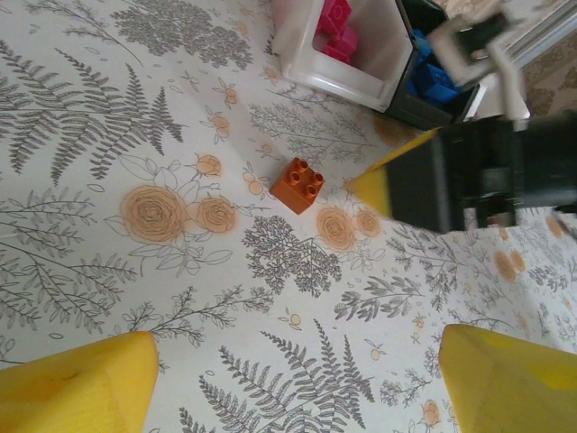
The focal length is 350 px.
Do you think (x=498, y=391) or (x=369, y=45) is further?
(x=369, y=45)

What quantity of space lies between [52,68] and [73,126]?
0.149 feet

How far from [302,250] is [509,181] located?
0.144m

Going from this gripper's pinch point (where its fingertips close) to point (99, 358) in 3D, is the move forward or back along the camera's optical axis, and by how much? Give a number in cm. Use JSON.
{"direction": "back", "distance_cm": 1.8}

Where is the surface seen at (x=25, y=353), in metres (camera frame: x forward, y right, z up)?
(0.160, -0.122, -0.063)

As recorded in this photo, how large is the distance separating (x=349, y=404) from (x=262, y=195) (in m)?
0.161

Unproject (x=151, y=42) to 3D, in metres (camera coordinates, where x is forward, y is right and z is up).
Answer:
(0.278, -0.112, 0.139)

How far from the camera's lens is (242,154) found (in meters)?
0.279

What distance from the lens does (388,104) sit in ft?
1.210

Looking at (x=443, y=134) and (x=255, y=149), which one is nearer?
(x=443, y=134)

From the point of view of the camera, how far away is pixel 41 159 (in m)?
0.198

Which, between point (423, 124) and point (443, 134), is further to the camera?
point (423, 124)

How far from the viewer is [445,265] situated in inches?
14.25

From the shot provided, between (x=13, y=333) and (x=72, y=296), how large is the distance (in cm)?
2.7

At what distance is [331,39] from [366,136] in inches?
4.67

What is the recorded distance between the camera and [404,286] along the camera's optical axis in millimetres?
315

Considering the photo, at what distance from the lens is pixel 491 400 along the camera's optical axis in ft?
0.234

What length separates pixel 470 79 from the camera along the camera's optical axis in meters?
0.207

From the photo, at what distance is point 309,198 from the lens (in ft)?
0.893

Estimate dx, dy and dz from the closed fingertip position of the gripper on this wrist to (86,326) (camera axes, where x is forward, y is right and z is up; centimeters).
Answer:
(8.3, -10.6, -2.1)

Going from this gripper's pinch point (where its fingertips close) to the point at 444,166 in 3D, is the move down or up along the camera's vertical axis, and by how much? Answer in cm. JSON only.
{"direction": "up", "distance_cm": 6.4}

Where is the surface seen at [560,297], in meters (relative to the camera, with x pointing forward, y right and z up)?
(0.470, 0.364, -0.108)

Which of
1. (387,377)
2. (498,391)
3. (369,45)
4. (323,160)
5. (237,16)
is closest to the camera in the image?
(498,391)

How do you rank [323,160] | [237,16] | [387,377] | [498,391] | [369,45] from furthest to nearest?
[369,45], [237,16], [323,160], [387,377], [498,391]

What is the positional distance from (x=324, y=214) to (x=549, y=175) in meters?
0.158

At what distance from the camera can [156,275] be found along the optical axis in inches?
8.09

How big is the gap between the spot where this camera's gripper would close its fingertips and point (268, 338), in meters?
0.140
